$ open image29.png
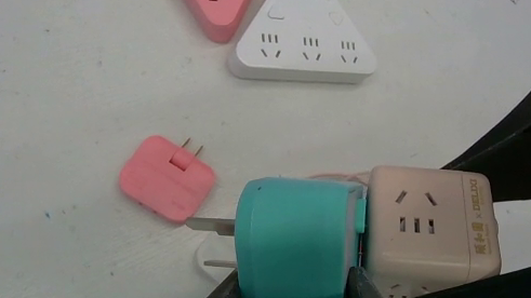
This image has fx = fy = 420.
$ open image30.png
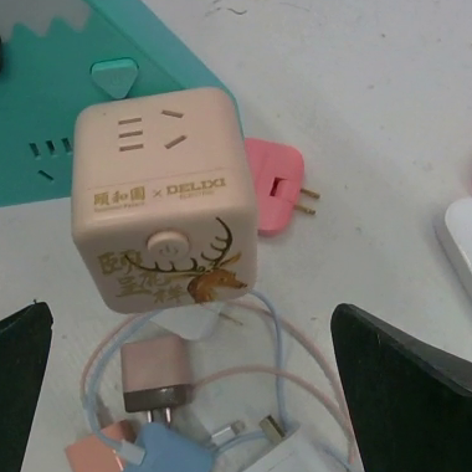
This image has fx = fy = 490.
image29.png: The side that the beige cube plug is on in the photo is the right.
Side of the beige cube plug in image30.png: left.
